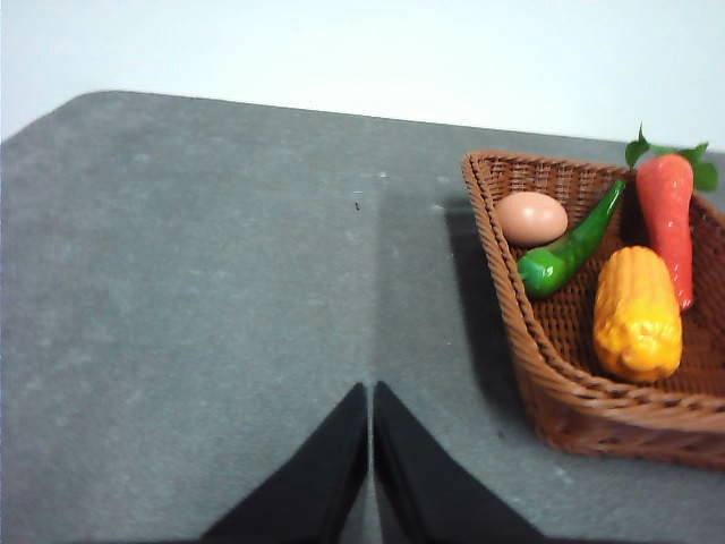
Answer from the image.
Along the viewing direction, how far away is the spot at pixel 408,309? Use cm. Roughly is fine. about 35 cm
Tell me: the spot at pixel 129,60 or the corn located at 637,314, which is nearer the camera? the corn located at 637,314
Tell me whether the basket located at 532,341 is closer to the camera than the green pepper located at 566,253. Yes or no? yes
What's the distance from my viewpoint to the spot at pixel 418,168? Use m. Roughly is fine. about 0.57 m
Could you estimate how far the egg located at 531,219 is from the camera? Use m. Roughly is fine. about 0.40 m
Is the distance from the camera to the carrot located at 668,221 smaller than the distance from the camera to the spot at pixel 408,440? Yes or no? no
